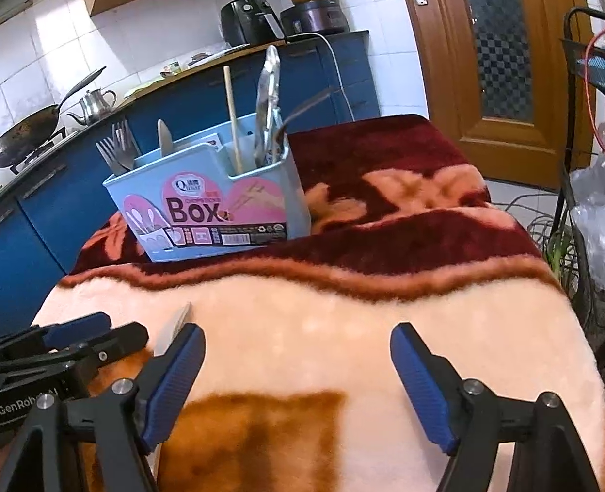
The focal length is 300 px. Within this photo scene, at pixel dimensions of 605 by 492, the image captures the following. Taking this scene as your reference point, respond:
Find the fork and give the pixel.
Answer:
(174, 328)

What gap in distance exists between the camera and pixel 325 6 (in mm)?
1089

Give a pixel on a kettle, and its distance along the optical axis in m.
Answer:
[94,104], 0.866 m

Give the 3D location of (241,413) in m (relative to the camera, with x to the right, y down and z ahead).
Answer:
(-0.034, 0.094, 0.147)

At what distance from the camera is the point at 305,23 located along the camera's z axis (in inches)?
45.17

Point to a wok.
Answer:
[23,137]

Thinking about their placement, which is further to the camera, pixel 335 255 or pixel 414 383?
pixel 335 255

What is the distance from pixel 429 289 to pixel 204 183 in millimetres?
192

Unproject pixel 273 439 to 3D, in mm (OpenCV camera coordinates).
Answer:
(-15, 100, 130)

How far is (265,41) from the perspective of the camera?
106.3 centimetres

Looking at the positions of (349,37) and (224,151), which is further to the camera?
(349,37)

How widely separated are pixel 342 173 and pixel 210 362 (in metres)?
0.254

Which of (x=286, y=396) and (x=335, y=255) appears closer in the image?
(x=286, y=396)

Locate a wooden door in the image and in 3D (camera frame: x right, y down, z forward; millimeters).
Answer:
[489,38], at (788, -868, 829)

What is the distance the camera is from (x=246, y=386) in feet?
0.526

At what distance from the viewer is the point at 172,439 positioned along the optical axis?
0.138m

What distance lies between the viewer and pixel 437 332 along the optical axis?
15.4 cm

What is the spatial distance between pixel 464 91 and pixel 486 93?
10.5cm

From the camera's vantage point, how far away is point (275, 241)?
0.892ft

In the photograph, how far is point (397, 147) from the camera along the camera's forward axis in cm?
36.3

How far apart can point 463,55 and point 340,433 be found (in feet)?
4.623
